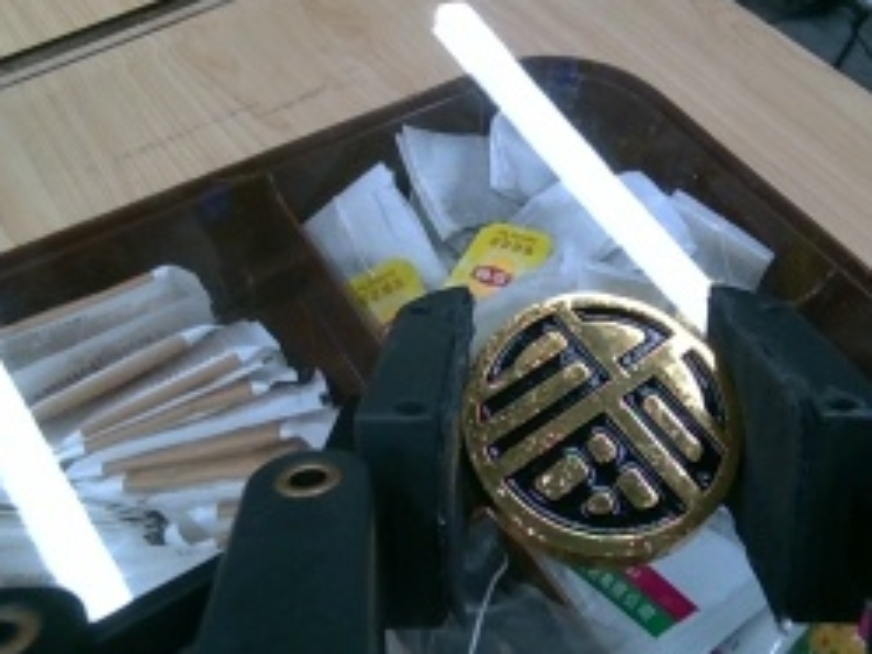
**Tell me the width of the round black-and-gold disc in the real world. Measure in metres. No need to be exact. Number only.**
0.03

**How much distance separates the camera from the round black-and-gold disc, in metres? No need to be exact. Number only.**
0.09

